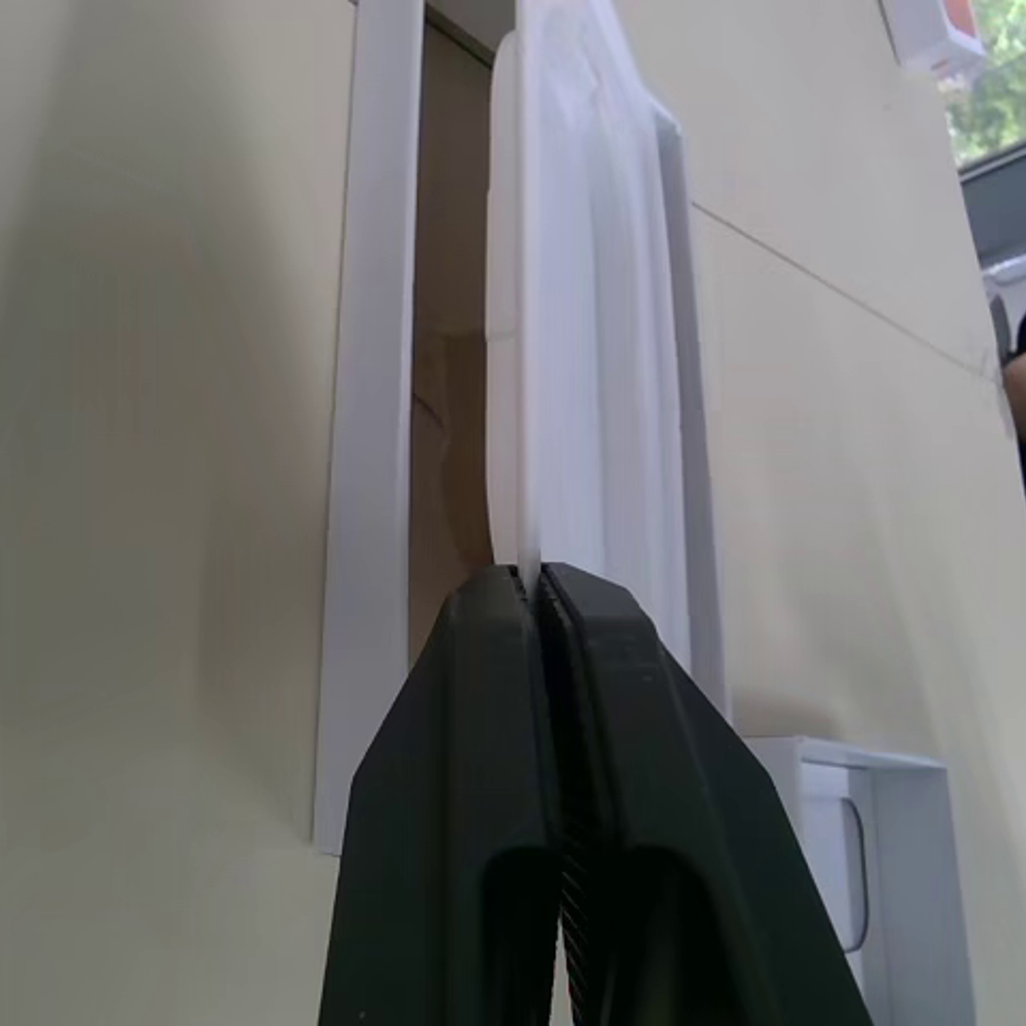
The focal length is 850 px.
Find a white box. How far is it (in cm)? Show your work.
Position in the image: (937, 41)
Opposite edges: (892, 38), (980, 38)
Span in pixels = 980 − 892 = 88 px
Real span ≈ 4.4 cm
Depth = focal length × real span ÷ span in pixels = 850 × 4.4 ÷ 88 = 42.5 cm
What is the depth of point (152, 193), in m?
0.125
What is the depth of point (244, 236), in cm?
13.5
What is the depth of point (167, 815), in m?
0.109
